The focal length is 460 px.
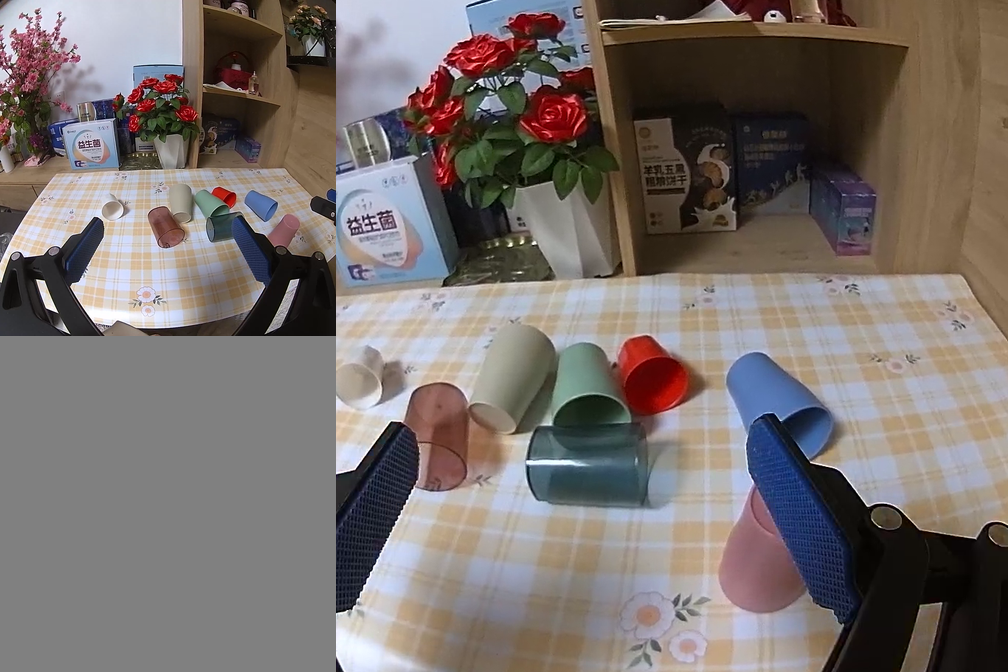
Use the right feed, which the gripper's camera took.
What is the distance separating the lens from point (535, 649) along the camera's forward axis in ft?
0.865

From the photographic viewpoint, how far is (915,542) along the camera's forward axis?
7.2 centimetres

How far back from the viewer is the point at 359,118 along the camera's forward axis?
0.833 metres

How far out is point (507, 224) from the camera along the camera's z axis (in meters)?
0.908

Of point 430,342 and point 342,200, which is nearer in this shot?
point 430,342

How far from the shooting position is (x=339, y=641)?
0.234m

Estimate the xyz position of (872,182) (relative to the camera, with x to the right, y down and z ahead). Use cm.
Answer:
(35.1, -24.8, 68.8)

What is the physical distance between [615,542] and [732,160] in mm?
660

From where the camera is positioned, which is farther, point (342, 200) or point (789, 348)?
point (342, 200)

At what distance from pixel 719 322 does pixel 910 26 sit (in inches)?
19.23

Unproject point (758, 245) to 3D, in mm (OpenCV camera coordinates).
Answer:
(156, -157, 795)

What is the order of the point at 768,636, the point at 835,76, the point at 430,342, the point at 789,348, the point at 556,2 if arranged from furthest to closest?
the point at 835,76
the point at 556,2
the point at 430,342
the point at 789,348
the point at 768,636

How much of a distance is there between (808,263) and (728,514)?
0.498 m

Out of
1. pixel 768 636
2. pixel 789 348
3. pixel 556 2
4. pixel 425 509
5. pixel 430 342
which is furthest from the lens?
pixel 556 2

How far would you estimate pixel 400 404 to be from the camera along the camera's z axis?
47.1 centimetres

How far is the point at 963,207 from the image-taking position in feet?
1.915

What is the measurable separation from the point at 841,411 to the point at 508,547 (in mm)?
341

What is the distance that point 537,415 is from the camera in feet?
1.507

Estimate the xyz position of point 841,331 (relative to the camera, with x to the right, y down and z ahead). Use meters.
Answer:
(0.218, -0.004, 0.554)

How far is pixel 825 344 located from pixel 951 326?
20.4 cm

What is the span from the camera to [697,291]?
2.113 feet

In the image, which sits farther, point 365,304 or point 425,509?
point 365,304

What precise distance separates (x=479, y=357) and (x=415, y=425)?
0.626 ft
